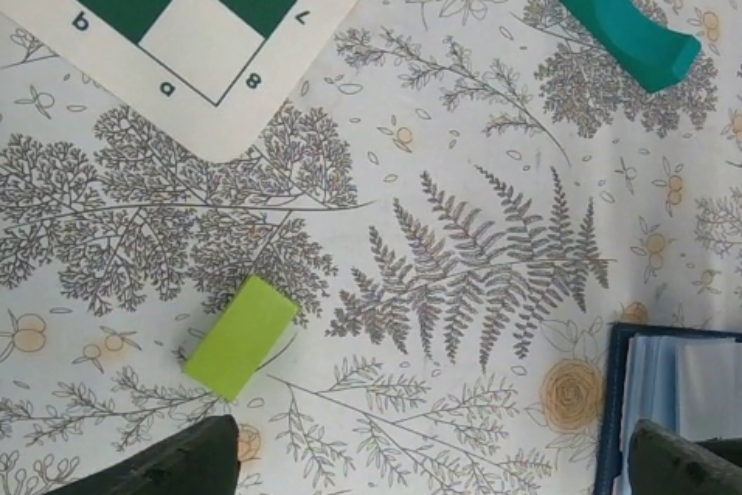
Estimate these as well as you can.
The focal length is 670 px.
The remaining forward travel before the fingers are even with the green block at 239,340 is 3.9 in.
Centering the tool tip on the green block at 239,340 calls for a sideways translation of 3.2 in left.
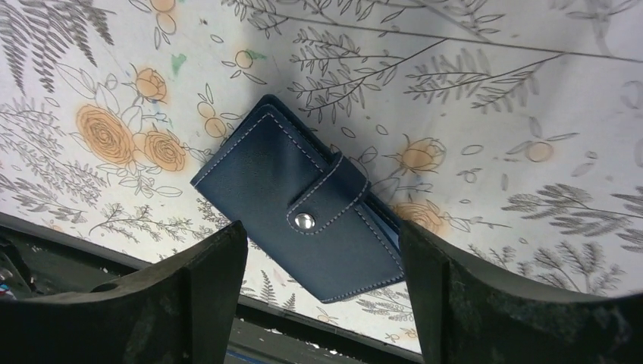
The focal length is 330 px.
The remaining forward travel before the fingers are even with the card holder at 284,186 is 0.7 in.
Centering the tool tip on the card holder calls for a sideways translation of 0.7 in left.
